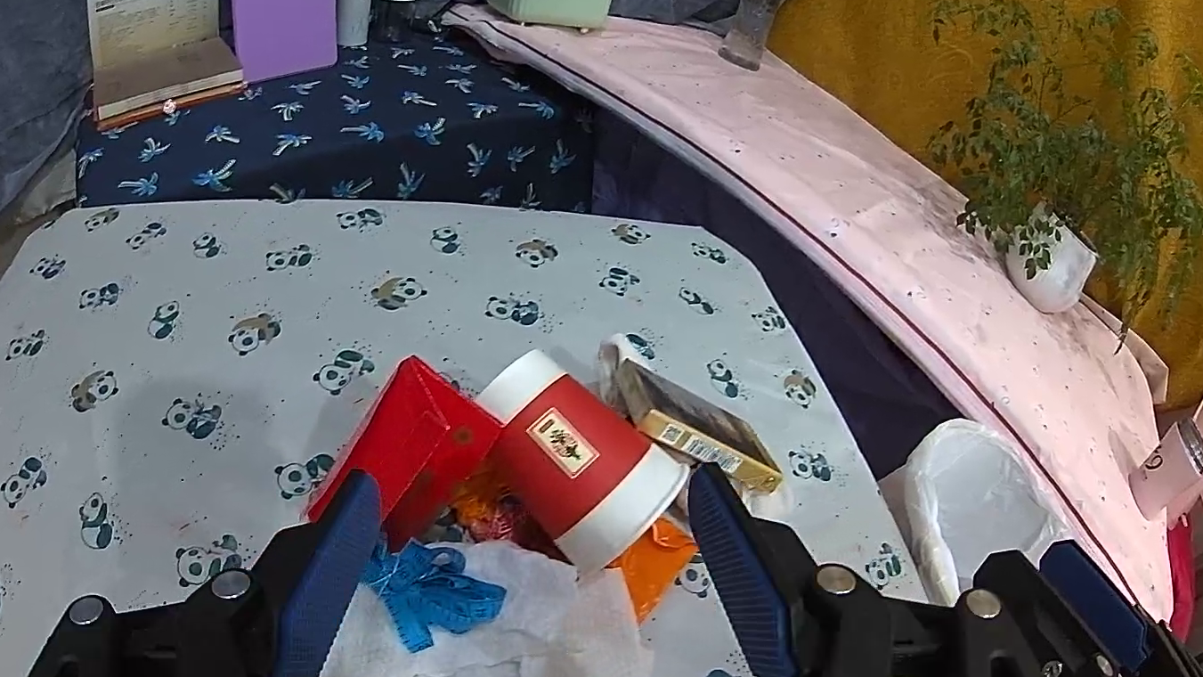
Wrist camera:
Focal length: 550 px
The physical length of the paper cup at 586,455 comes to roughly 3.4 inches.
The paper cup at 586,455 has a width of 2.1 inches.
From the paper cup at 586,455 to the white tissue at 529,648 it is 3.5 inches.
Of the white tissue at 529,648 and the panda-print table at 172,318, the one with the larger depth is the panda-print table.
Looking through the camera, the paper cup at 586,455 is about 8.3 inches away.
